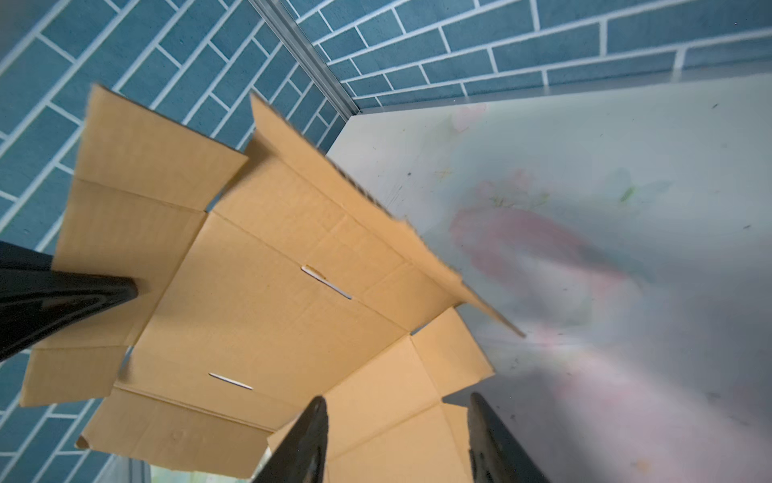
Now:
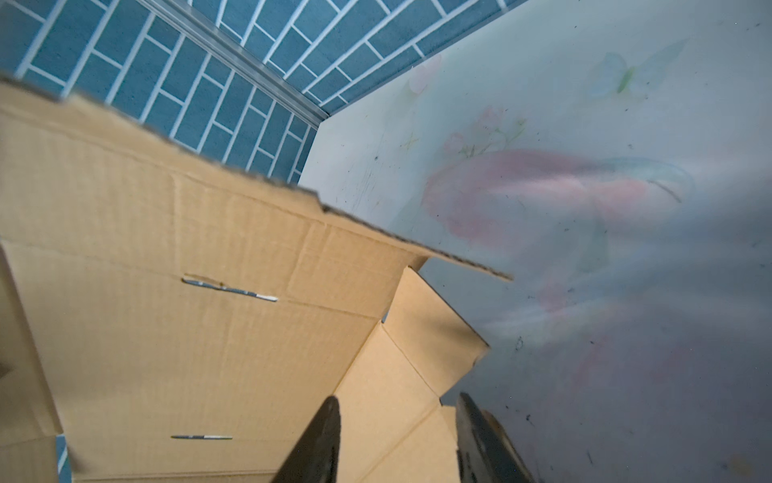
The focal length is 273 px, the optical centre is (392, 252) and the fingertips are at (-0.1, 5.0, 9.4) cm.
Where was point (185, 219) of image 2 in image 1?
[333, 236]
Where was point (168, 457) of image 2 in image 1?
[195, 390]
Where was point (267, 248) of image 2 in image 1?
[369, 267]
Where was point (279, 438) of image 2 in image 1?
[287, 400]
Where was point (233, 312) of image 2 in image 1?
[318, 298]
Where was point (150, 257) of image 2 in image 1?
[293, 249]
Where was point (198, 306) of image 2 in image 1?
[298, 287]
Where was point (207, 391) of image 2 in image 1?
[262, 346]
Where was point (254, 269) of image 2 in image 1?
[351, 276]
